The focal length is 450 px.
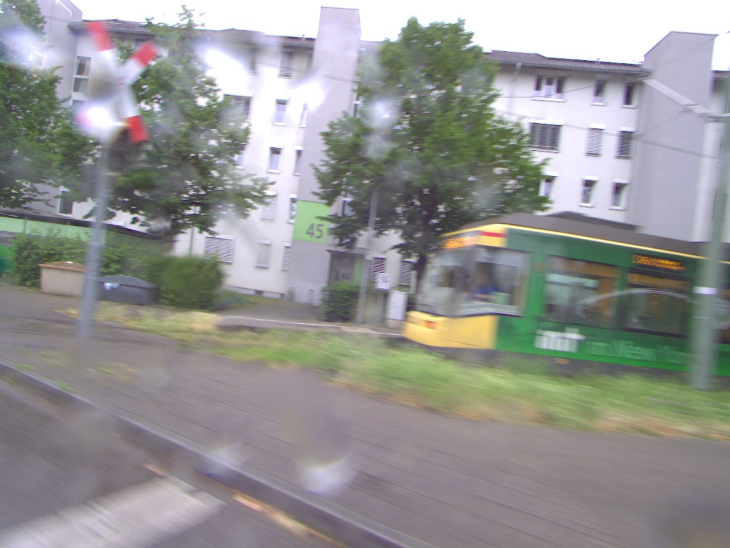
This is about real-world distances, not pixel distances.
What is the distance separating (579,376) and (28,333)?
10013 millimetres

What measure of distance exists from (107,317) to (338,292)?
22.9ft

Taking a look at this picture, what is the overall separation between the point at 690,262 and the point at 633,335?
204 cm

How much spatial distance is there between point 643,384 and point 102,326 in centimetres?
1054

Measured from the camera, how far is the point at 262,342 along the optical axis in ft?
30.4

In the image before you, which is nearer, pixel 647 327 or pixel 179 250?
pixel 647 327

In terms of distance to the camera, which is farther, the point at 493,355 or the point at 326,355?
the point at 493,355

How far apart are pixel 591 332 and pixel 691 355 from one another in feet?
8.15

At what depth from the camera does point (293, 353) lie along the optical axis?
7.56 meters

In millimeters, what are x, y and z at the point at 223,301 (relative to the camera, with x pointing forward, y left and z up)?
(15986, 5111, -961)

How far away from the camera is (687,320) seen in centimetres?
973

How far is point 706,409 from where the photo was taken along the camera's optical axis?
264 inches

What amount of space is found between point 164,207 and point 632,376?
14.2 metres

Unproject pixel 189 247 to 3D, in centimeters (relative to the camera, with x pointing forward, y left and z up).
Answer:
(2568, 1022, 149)

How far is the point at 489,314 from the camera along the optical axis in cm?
889

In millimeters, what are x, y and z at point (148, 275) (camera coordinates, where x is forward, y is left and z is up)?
(13712, 6759, -45)

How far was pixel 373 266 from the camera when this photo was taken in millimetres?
25162

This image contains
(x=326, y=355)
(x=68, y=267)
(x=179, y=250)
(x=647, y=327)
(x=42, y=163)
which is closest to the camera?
(x=326, y=355)

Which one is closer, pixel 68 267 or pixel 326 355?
pixel 326 355

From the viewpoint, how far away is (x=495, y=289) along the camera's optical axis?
376 inches

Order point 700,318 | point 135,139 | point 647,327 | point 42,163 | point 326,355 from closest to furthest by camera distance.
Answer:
point 135,139 → point 326,355 → point 700,318 → point 647,327 → point 42,163

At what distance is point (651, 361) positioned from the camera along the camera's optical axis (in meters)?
9.63

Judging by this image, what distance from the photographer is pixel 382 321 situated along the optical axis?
14.5 meters
